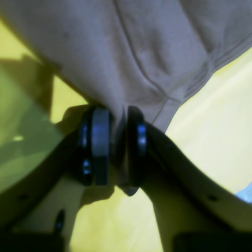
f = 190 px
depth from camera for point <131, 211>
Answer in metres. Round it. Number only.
0.19
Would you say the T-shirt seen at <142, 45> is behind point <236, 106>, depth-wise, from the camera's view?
no
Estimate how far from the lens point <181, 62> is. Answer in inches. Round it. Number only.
5
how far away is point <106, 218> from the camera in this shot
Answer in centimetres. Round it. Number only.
18
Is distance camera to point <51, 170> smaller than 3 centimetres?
no
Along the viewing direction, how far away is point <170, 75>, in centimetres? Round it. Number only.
13
